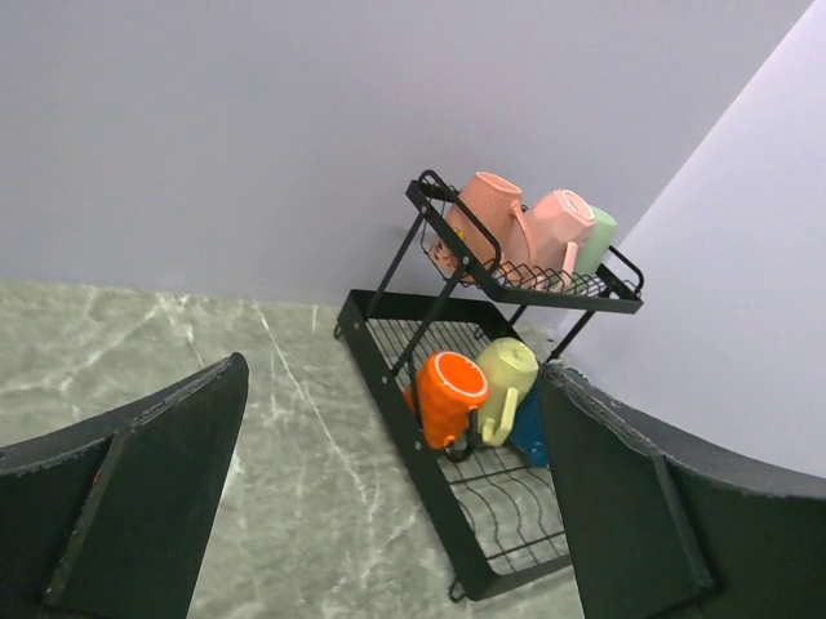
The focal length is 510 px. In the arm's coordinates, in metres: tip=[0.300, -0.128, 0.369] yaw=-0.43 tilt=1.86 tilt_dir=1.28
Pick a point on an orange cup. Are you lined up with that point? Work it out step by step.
Orange cup: pixel (452, 381)
Spot straight below the gripper: below the picture
Gap right in the picture ~ 0.157 m
Gap up in the picture ~ 0.323 m
Picture right, in the arm's axes = (cos(yaw), sin(yaw)) = (cos(-0.43), sin(-0.43)) = (0.909, -0.417)
Picture up, in the arm's axes = (-sin(yaw), cos(yaw)) = (0.417, 0.909)
Move = gap right * picture right + gap up * picture up = 0.157 * (0.909, -0.417) + 0.323 * (0.417, 0.909) = (0.277, 0.228) m
Goal = tip + move = (0.300, -0.128) + (0.277, 0.228) = (0.577, 0.100) m
Length of the move = sqrt(0.277**2 + 0.228**2) = 0.359 m
Lined up (within 0.02 m)? 0.359 >= 0.02, so no
